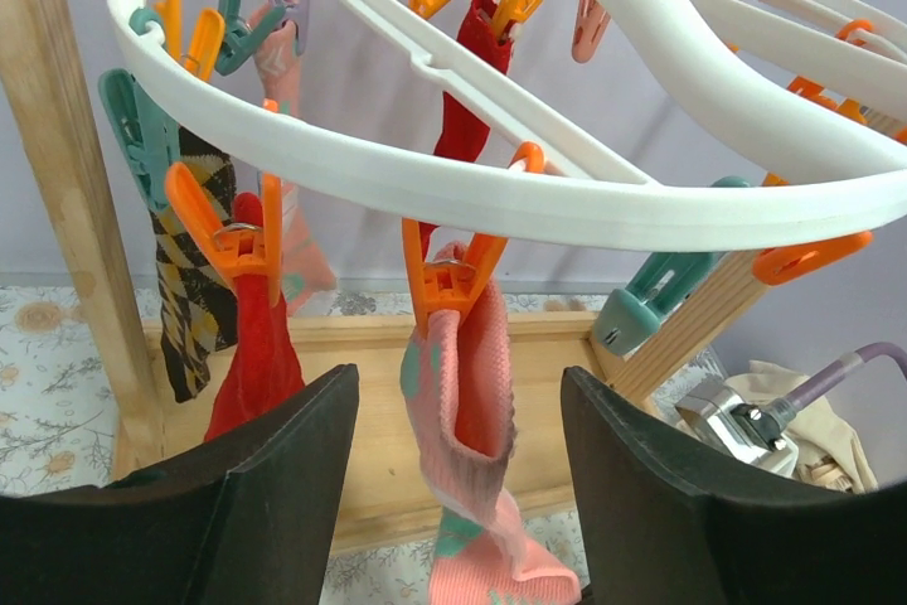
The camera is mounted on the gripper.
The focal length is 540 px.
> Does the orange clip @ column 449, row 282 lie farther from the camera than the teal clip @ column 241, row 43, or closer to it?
Closer
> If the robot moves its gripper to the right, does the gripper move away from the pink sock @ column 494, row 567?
Nope
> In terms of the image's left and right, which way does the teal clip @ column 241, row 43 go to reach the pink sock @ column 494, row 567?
Right
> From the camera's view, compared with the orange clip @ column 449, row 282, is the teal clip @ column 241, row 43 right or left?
Left
